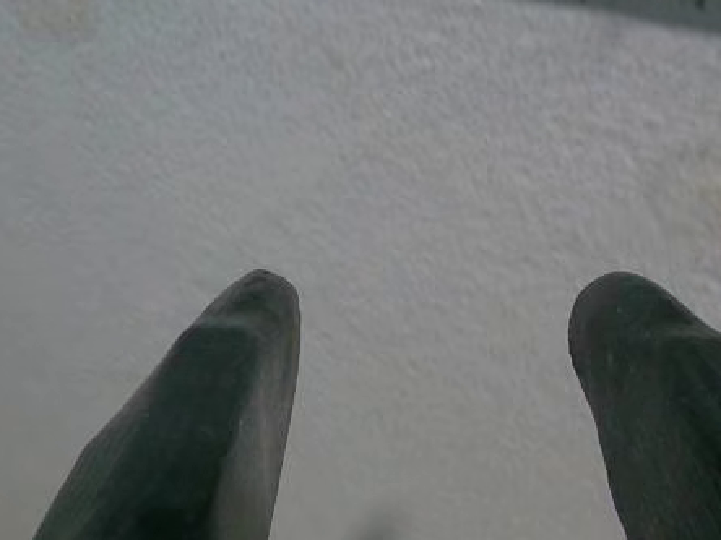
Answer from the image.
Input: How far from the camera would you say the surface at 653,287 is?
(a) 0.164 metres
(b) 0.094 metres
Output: b
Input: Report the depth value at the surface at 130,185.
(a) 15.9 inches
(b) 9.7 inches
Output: b
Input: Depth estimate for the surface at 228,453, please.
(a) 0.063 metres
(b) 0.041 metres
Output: a
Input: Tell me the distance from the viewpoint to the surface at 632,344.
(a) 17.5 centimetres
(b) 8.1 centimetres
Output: b
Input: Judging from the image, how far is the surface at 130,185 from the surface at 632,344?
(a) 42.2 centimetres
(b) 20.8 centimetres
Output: b
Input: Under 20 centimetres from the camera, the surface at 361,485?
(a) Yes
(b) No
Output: b
